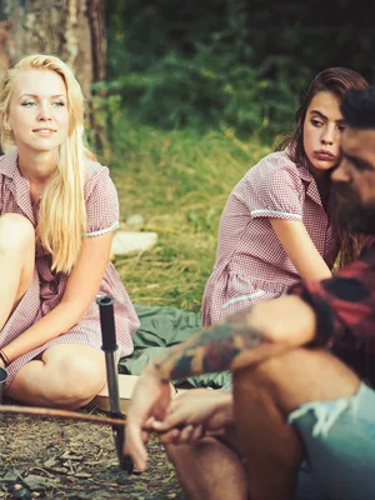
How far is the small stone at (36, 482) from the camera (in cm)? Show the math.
Opposite edges: (22, 480), (46, 483)
Actual size ≈ 7.2 cm
Apparent size = √((46 − 22)² + (483 − 480)²) = 24 px
Focal length ≈ 870 px
Distance from the camera = focal length × actual size / apparent size = 870 × 7.2 / 24 = 261.0 cm
